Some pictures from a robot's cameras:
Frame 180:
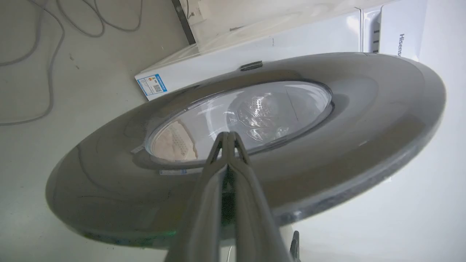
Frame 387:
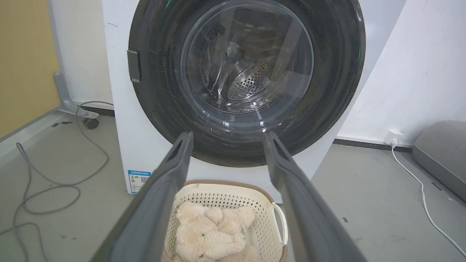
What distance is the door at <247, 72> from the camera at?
around 472 millimeters
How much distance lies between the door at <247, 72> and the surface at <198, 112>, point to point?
around 167 millimeters
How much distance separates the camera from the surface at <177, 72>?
around 412 millimeters
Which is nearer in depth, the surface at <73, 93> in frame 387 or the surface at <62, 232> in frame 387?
the surface at <62, 232> in frame 387
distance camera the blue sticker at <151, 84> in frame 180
around 701 millimeters
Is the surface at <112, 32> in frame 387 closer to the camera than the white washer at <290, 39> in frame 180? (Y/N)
Y
